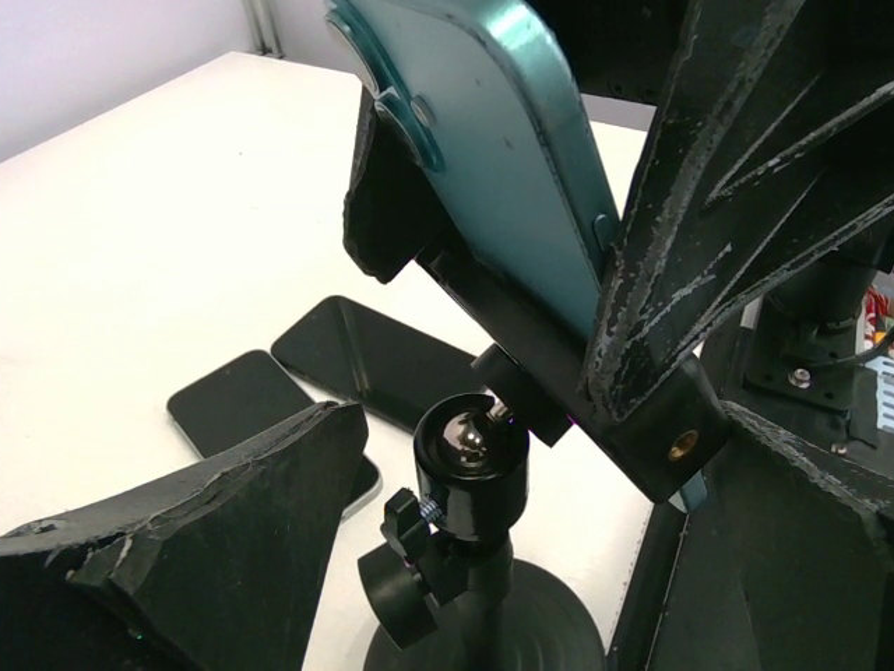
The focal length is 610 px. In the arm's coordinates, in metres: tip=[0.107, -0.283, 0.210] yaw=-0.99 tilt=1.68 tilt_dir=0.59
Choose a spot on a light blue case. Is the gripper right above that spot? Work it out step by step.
Light blue case: at (467, 76)
Spot straight below the gripper: (528, 417)
Error right in the picture ≈ -0.011 m
Error up in the picture ≈ 0.004 m
Picture right, in the arm's axes = (cos(yaw), sin(yaw)) = (cos(-0.99), sin(-0.99)) = (0.549, -0.836)
Picture up, in the arm's axes = (-sin(yaw), cos(yaw)) = (0.836, 0.549)
Move = error right × picture right + error up × picture up = -0.011 × (0.549, -0.836) + 0.004 × (0.836, 0.549) = (-0.003, 0.011) m
New position = tip + move = (0.107, -0.283) + (-0.003, 0.011) = (0.104, -0.272) m
Distance to move = √((-0.003)² + 0.011²) = 0.011 m
Lined up (within 0.02 m)? 0.011 < 0.02, so yes
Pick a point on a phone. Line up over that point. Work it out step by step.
Phone: at (245, 397)
Spot straight below the gripper: (528, 417)
Error right in the picture ≈ -0.184 m
Error up in the picture ≈ 0.160 m
Picture right, in the arm's axes = (cos(yaw), sin(yaw)) = (cos(-0.99), sin(-0.99)) = (0.549, -0.836)
Picture up, in the arm's axes = (-sin(yaw), cos(yaw)) = (0.836, 0.549)
Move = error right × picture right + error up × picture up = -0.184 × (0.549, -0.836) + 0.160 × (0.836, 0.549) = (0.033, 0.242) m
New position = tip + move = (0.107, -0.283) + (0.033, 0.242) = (0.140, -0.041) m
Distance to move = √(0.033² + 0.242²) = 0.244 m
Already lined up (within 0.02 m)? 0.244 ≥ 0.02, so no
